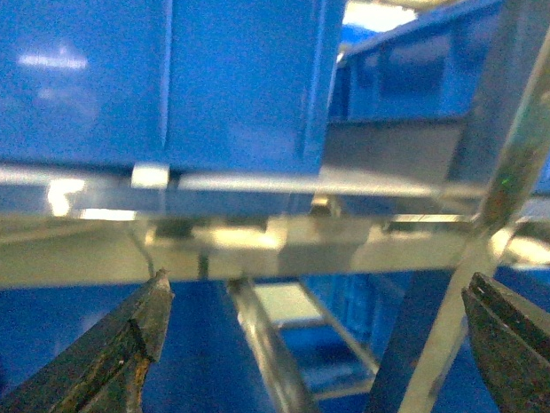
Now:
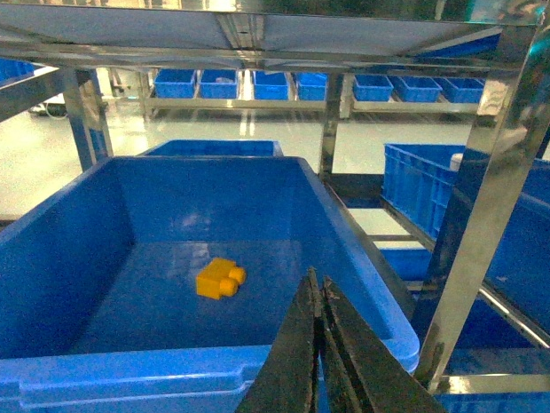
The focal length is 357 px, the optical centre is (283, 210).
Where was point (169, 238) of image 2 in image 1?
hidden
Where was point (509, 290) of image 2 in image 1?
hidden
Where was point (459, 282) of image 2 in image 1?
out of view
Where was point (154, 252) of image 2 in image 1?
hidden
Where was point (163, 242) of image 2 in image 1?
hidden
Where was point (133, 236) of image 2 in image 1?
[3, 365]
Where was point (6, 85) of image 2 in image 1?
out of view
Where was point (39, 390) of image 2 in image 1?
out of view
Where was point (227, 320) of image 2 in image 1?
out of view
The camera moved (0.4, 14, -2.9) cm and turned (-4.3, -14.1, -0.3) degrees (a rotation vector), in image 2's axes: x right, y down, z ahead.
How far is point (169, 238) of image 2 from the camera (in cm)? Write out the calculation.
Same point in image 1: hidden, so can't triangulate
Estimated depth ≈ 68.2 cm
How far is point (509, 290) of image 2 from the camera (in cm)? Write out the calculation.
Same point in image 1: hidden, so can't triangulate
Estimated depth ≈ 57.2 cm
